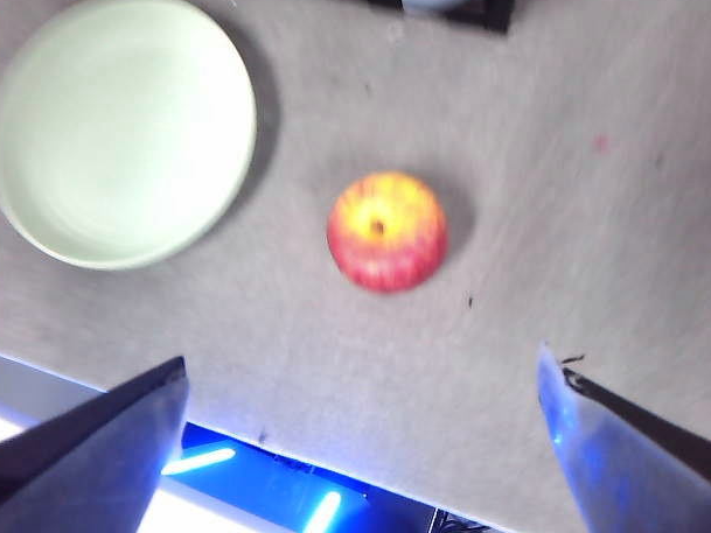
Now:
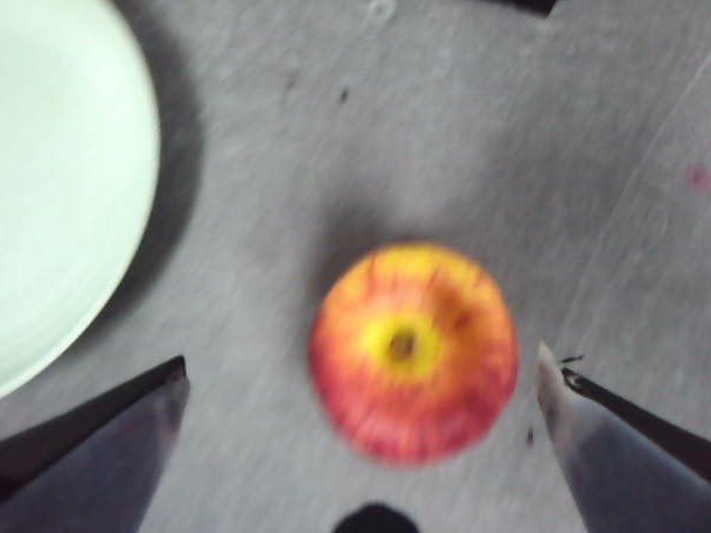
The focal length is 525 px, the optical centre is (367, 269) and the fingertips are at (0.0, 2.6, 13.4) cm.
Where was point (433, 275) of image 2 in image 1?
[394, 185]
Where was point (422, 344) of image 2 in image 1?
[387, 223]
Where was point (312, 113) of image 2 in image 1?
[346, 100]
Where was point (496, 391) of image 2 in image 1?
[425, 248]
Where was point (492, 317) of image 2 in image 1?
[426, 208]
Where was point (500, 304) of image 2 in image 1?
[432, 200]
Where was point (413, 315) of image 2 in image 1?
[383, 207]
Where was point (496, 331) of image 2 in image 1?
[428, 216]
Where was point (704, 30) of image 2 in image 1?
[615, 41]
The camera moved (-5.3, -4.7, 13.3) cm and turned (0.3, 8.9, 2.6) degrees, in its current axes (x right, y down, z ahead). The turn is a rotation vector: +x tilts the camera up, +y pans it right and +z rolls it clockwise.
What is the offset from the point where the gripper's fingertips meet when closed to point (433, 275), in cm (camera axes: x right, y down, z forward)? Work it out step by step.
Match in image 1: (394, 185)
Lens distortion: small
Corrected for the turn = (394, 185) rotated by (-0.3, -8.9, -2.6) degrees = (308, 188)
Shift in x = 308 − 433 = -125 px
Pixels from centre = 308 − 367 = -59 px
Depth = (focal length × move right − pixels from centre × move ahead) / shift = (525 × (-5.3) − (-59) × 13.3) / (-125) = (-2782.5 − (-784.7)) / (-125) = -1997.8 / (-125) = 16.0 cm
Right of the camera = (x − centre x) × depth / focal length = (433 − 367) × 16.0 / 525 = 2.0 cm
Down from the camera = (y − centre y) × depth / focal length = (275 − 269) × 16.0 / 525 = 0.2 cm
From the fingertips = (right, down, depth) − fingertips = (2.0, 0.2, 16.0) − (0.0, 2.6, 13.4) = (2.0, -2.4, 2.6) cm
Between the fingers? no
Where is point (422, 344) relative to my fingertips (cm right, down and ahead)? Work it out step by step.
Match in image 1: (387, 223)
Lens distortion: small
Corrected for the turn = (387, 223) rotated by (-0.3, -8.9, -2.6) degrees = (303, 226)
Shift in x = 303 − 422 = -119 px
Pixels from centre = 303 − 367 = -64 px
Depth = (focal length × move right − pixels from centre × move ahead) / shift = (525 × (-5.3) − (-64) × 13.3) / (-119) = (-2782.5 − (-851.2)) / (-119) = -1931.3 / (-119) = 16.2 cm
Right of the camera = (x − centre x) × depth / focal length = (422 − 367) × 16.2 / 525 = 1.7 cm
Down from the camera = (y − centre y) × depth / focal length = (344 − 269) × 16.2 / 525 = 2.3 cm
From the fingertips = (right, down, depth) − fingertips = (1.7, 2.3, 16.2) − (0.0, 2.6, 13.4) = (1.7, -0.3, 2.8) cm
Between the fingers? no
